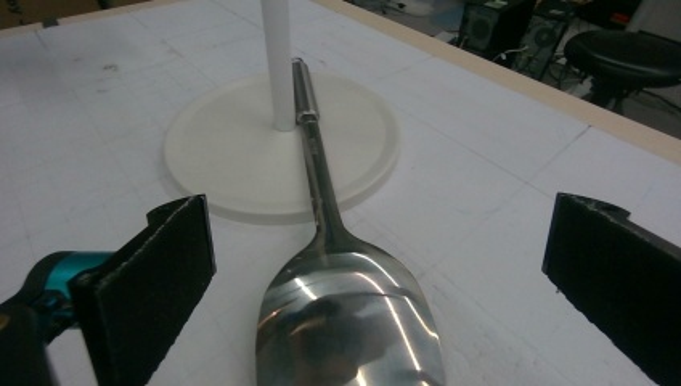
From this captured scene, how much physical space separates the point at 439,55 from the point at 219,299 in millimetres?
403

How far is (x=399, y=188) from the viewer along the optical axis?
0.918 ft

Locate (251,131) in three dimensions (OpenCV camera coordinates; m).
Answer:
(-0.079, -0.055, 0.312)

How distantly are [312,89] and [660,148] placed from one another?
0.337 meters

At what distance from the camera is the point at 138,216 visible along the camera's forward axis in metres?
0.255

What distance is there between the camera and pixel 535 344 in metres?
0.195

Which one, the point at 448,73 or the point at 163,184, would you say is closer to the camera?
the point at 163,184

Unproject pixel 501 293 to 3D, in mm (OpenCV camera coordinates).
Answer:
(101, 63, 217)

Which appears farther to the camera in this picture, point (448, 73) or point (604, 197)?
point (448, 73)

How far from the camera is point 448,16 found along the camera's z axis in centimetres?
243.4

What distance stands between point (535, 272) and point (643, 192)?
0.141 meters

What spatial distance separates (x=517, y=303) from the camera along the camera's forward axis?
0.213 meters

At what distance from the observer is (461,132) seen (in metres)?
0.335

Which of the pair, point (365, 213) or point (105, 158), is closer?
point (365, 213)

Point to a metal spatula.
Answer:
(349, 320)

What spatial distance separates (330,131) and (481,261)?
166mm

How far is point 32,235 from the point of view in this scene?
0.241m

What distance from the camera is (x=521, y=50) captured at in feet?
5.176
